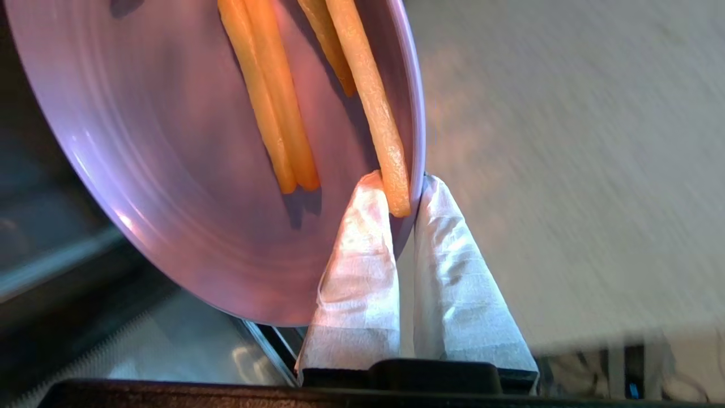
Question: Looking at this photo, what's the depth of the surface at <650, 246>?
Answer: 20.2 centimeters

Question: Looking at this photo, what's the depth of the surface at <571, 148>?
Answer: 19.8 centimeters

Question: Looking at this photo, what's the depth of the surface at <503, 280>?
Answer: 25.5 centimeters

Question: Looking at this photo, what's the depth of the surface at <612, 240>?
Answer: 21.0 centimeters

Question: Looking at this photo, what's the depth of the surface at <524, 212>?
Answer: 22.6 centimeters

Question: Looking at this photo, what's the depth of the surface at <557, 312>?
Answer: 24.7 centimeters

